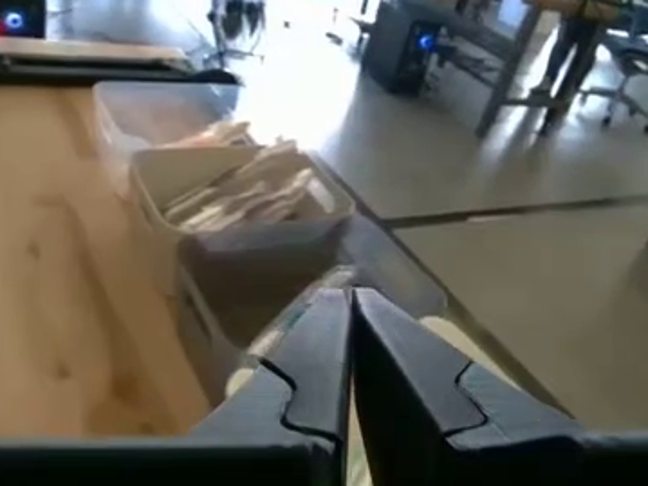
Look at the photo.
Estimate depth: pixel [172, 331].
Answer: approximately 0.49 meters
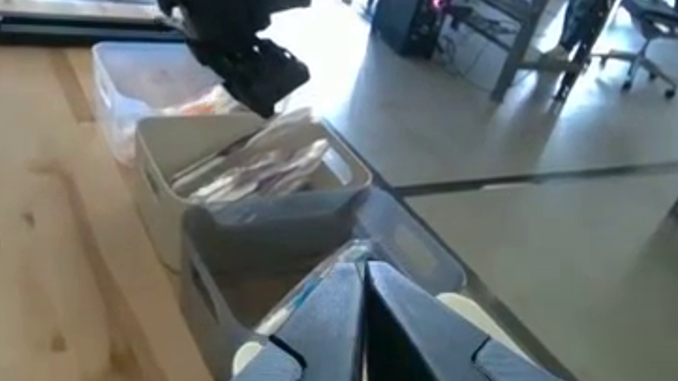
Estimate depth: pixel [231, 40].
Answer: approximately 0.47 meters
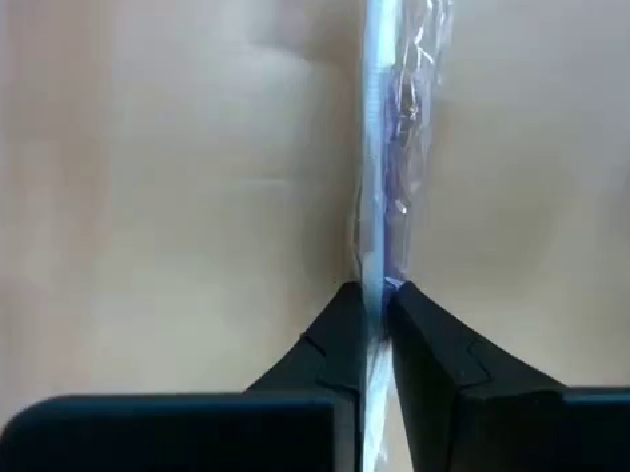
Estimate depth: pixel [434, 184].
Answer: approximately 0.10 meters
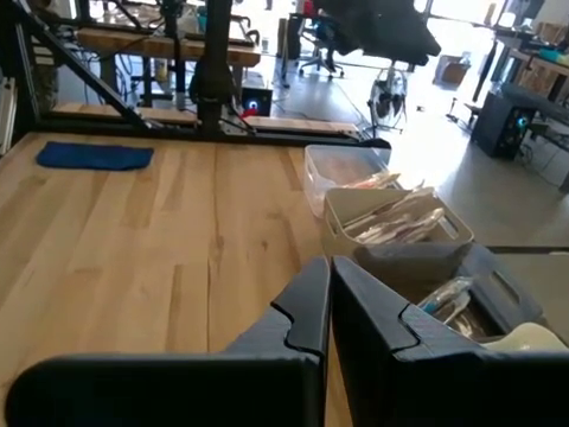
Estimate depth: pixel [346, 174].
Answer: approximately 0.78 meters
